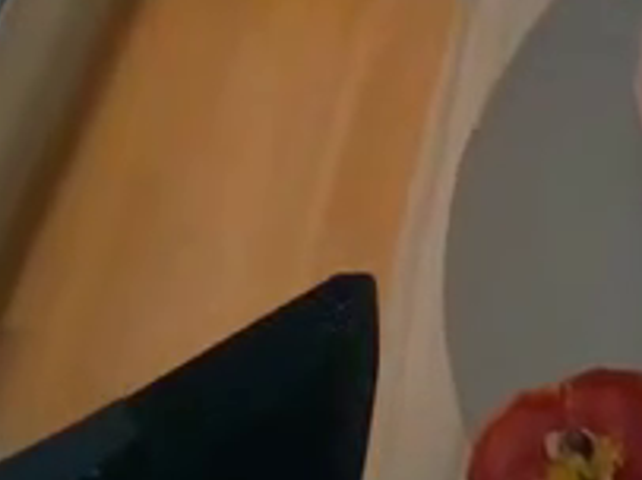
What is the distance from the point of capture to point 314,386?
8.9 centimetres

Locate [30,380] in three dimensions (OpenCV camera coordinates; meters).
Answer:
(-0.114, 0.056, 0.460)

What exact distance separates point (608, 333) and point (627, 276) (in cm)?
2.4

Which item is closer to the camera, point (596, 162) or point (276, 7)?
point (596, 162)

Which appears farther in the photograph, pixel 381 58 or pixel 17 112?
pixel 17 112

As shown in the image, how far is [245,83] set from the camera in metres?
0.492

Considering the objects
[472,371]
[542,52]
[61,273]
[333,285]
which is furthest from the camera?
[61,273]

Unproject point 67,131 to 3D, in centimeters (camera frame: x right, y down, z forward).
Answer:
(-11.3, -5.2, 51.2)

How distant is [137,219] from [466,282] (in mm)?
159

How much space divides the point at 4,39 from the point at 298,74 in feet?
0.408

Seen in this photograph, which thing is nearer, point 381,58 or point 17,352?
point 381,58

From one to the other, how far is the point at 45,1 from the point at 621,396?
33.6cm

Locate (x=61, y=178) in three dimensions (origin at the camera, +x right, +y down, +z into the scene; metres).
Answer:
(-0.114, -0.029, 0.506)

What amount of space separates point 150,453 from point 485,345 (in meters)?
0.323

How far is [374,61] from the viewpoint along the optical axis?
1.353 ft

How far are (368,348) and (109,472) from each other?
0.125 feet

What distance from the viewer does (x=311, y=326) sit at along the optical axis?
94 millimetres

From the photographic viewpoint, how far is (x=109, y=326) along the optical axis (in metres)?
0.460

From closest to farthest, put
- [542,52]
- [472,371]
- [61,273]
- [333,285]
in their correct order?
[333,285] → [472,371] → [542,52] → [61,273]

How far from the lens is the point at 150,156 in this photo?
0.495 metres

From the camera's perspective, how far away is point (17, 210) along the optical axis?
1.618ft

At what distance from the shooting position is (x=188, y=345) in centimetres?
44.1

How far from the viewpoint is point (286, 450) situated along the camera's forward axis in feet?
0.274
